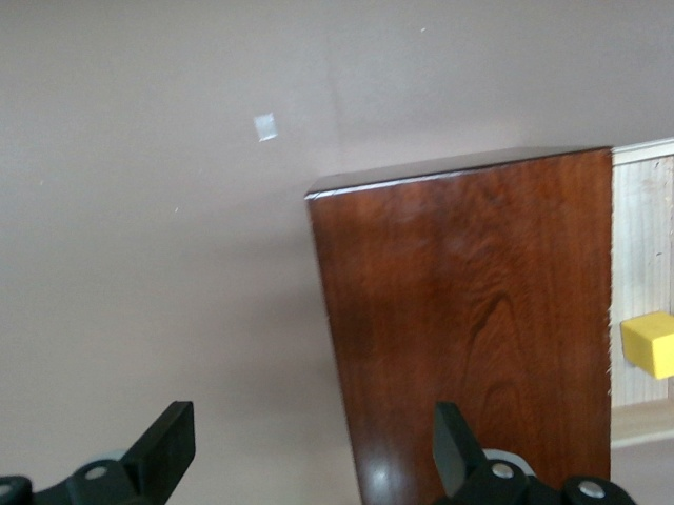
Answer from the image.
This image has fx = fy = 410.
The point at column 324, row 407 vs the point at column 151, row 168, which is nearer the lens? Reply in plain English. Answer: The point at column 151, row 168 is nearer.
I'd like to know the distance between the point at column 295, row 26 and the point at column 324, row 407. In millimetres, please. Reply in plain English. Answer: 533 mm or so.
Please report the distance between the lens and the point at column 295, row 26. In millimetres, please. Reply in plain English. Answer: I'd say 497 mm.
